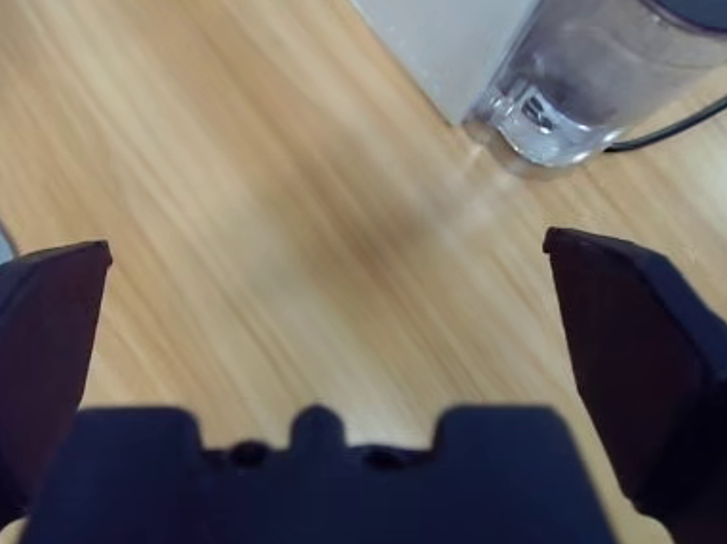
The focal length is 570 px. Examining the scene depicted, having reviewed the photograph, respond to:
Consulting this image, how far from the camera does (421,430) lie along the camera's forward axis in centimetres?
33.3

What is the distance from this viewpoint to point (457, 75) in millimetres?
323

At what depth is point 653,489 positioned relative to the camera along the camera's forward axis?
0.088 metres

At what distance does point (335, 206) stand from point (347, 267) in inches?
1.55

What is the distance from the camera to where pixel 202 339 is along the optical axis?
0.330 metres

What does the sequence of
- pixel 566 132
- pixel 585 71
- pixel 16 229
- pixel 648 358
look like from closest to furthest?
1. pixel 648 358
2. pixel 585 71
3. pixel 566 132
4. pixel 16 229

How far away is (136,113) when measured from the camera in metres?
0.351

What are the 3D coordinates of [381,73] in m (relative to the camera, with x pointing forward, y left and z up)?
(0.371, -0.011, 0.130)

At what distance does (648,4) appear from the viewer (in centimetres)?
20.5

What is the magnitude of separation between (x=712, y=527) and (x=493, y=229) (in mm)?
289

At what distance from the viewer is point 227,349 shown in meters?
0.331

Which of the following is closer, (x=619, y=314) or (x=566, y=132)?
(x=619, y=314)

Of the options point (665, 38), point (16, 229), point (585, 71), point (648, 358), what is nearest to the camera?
point (648, 358)

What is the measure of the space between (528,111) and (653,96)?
0.219 feet

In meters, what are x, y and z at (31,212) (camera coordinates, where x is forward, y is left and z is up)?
(0.333, 0.205, 0.037)

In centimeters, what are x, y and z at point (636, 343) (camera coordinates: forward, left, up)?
(9.2, -4.2, -1.1)

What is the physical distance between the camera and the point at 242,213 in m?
0.346

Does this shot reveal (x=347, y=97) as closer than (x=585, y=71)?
No

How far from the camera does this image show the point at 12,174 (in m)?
0.336

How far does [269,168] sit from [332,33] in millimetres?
102

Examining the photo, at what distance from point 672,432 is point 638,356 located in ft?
0.044

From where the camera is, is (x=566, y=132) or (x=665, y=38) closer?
(x=665, y=38)

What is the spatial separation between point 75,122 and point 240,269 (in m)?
0.143
